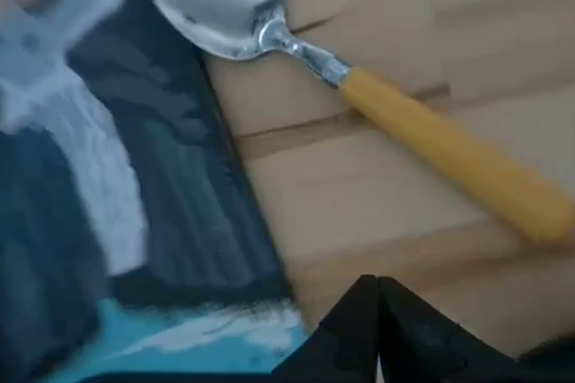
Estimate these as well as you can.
(1) Starting above the orange handle at <507, 186>, does the gripper need to move right in the image to reach the spoon at <237, 29>? Format: JSON
Solution: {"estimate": "no"}
(2) If you numbered the spoon at <237, 29> and the orange handle at <507, 186> from right to left, which would get number 1: the spoon at <237, 29> or the orange handle at <507, 186>? Format: JSON
Solution: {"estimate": "the orange handle"}
(3) Cropping in from just one edge, from which edge, bottom or top, would the spoon at <237, 29> survive longer than the orange handle at <507, 186>? Format: JSON
Solution: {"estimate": "bottom"}
